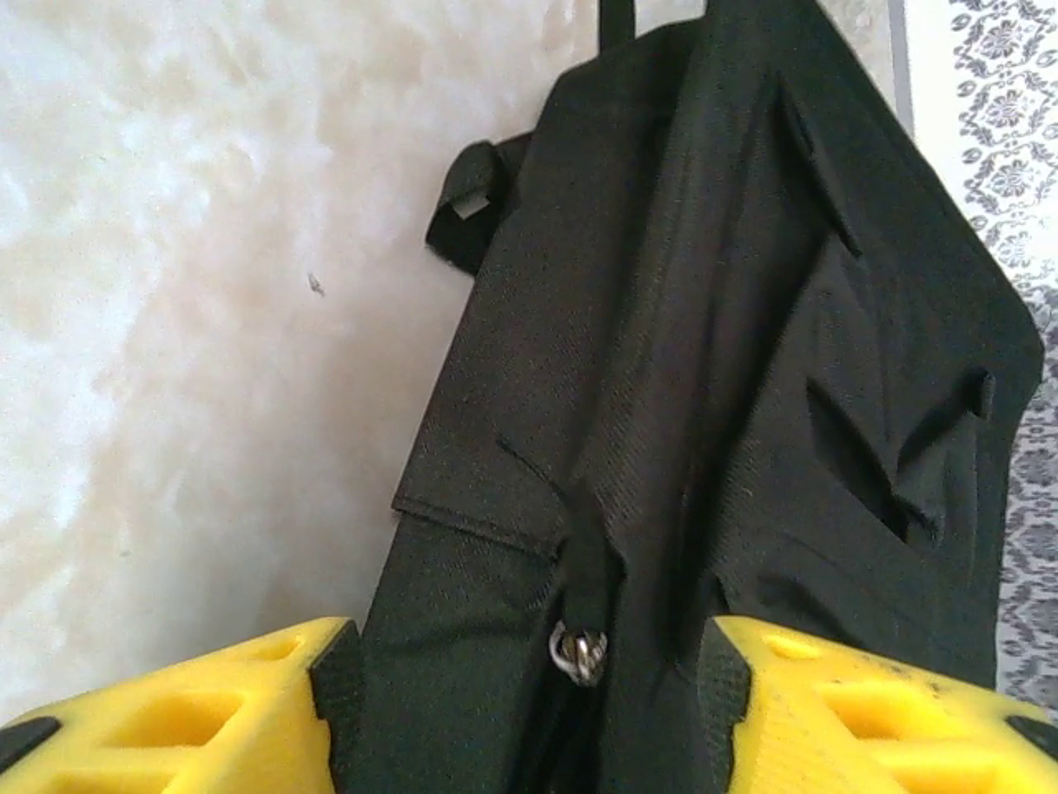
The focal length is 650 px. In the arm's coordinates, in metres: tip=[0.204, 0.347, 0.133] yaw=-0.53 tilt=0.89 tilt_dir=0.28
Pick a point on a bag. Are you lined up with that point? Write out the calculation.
Bag: at (739, 376)
Going straight down, the gripper lands at: (250, 575)
Offset right in the picture ≈ 0.092 m
Offset up in the picture ≈ 0.054 m
Picture right, in the arm's axes = (cos(yaw), sin(yaw)) = (cos(-0.53), sin(-0.53)) = (0.863, -0.506)
Picture up, in the arm's axes = (-sin(yaw), cos(yaw)) = (0.506, 0.863)
Move = offset right * picture right + offset up * picture up = 0.092 * (0.863, -0.506) + 0.054 * (0.506, 0.863) = (0.107, 0.000) m
New position = tip + move = (0.204, 0.347) + (0.107, 0.000) = (0.311, 0.347) m
Distance to move = sqrt(0.107^2 + 0.000^2) = 0.107 m
Lined up (within 0.02 m)? 0.107 >= 0.02, so no
